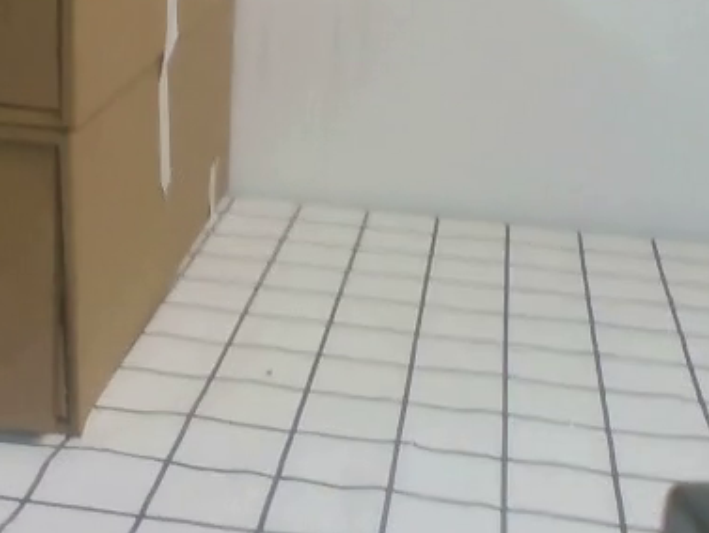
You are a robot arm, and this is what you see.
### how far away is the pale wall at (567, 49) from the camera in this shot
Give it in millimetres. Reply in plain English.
The pale wall at (567, 49) sits about 711 millimeters away.

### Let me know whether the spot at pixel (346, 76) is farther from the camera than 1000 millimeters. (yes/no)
no

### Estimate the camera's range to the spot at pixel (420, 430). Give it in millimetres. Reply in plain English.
502 millimeters or so.

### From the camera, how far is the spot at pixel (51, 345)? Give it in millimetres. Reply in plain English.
Around 458 millimeters.

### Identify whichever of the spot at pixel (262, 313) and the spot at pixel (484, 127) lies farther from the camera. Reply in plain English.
The spot at pixel (484, 127) lies farther out.

